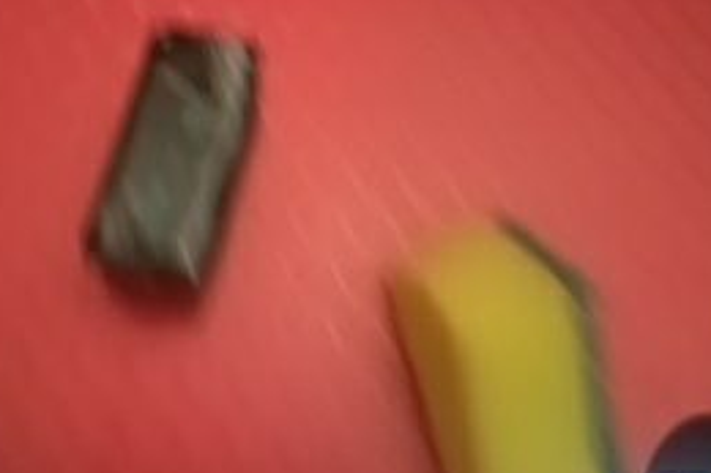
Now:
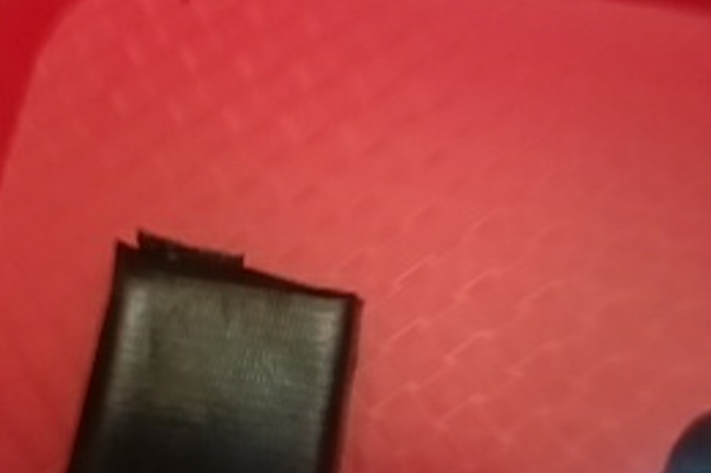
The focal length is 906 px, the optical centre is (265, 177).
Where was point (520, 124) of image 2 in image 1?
out of view
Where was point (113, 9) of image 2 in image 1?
out of view
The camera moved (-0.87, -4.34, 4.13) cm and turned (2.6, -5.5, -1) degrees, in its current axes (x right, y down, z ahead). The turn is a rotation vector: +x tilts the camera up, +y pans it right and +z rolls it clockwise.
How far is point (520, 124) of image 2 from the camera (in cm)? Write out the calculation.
Same point in image 1: out of view, so can't triangulate
Depth by eye ≈ 18.0 cm
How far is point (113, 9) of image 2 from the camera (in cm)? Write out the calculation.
Same point in image 1: out of view, so can't triangulate
Depth by eye ≈ 19.3 cm
